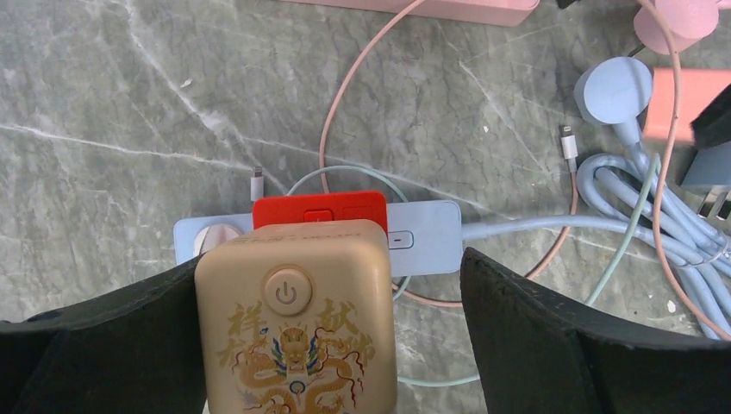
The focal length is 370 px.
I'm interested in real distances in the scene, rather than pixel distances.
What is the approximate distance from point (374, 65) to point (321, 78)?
0.117 ft

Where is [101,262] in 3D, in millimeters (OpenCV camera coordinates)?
(-185, 37, 258)

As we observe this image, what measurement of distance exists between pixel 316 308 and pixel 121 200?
0.741 feet

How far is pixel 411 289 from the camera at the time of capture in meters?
0.25

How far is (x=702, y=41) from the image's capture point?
23.6cm

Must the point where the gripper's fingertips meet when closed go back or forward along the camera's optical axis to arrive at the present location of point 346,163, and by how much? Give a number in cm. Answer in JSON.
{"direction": "forward", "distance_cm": 10.0}

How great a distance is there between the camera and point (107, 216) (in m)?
0.26

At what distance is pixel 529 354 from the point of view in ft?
0.29

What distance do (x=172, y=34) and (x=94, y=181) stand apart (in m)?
0.11

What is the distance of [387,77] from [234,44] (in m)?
0.10

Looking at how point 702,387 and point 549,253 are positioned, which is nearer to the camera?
point 702,387

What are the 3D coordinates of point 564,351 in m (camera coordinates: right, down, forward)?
(0.039, 0.028, 0.072)

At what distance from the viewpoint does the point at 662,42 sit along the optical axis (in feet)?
0.67

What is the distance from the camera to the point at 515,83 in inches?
9.53

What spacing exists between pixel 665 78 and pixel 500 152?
3.87 inches

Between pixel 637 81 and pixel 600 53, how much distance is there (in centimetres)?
4.7

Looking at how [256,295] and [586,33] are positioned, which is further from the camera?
[586,33]

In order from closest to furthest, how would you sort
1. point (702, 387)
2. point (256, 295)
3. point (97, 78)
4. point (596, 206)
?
point (702, 387) < point (256, 295) < point (596, 206) < point (97, 78)

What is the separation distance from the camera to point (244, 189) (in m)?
0.25

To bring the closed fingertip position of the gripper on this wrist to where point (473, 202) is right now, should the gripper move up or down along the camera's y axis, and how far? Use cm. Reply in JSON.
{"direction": "up", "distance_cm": 2.2}

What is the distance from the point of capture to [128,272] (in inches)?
10.15

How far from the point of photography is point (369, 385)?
0.10 m

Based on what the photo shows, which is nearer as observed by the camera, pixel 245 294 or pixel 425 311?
pixel 245 294

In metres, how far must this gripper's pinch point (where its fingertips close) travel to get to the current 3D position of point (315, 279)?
0.06

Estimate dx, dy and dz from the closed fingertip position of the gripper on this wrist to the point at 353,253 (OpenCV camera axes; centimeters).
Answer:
(0.3, -0.6, -5.5)

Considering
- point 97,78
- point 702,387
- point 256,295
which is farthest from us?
point 97,78

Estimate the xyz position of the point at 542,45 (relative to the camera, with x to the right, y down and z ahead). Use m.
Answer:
(0.116, -0.107, 0.240)
